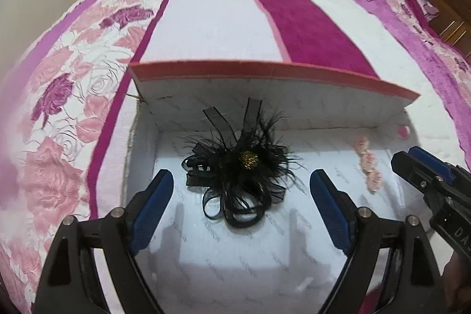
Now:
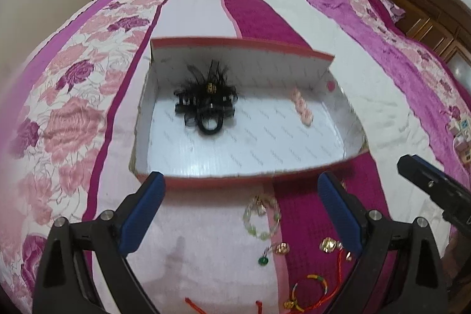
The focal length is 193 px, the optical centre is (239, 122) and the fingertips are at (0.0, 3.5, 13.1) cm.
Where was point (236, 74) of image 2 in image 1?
[285, 114]
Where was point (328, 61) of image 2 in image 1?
[410, 101]
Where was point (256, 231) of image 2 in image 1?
out of view
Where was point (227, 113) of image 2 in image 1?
[273, 198]
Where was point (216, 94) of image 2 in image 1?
[257, 168]
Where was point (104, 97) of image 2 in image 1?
[82, 146]
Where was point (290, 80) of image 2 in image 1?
[356, 120]
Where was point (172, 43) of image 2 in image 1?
[177, 72]
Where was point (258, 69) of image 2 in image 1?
[319, 106]
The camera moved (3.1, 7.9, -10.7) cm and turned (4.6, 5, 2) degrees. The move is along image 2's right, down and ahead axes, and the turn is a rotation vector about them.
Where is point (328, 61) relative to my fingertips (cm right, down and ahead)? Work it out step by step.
In image 1: (410, 101)
Lens distortion: too large to triangulate
Estimated depth ≈ 27.2 cm
Right of the camera ≈ 14.3 cm
Down from the camera ≈ -9.6 cm
From the fingertips = (right, down, depth) − fingertips = (14.3, -9.6, 27.2) − (0.0, 3.5, 13.1) = (14.3, -13.1, 14.1) cm
Would the fingertips close on that exact spot? no
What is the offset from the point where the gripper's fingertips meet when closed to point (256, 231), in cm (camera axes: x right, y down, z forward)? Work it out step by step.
In image 1: out of view, so can't triangulate
Estimated depth ≈ 17.6 cm
Right of the camera ≈ 1.8 cm
Down from the camera ≈ 11.3 cm
From the fingertips = (right, down, depth) − fingertips = (1.8, 11.3, 17.6) − (0.0, 3.5, 13.1) = (1.8, 7.8, 4.5) cm
Would the fingertips close on that exact spot? no
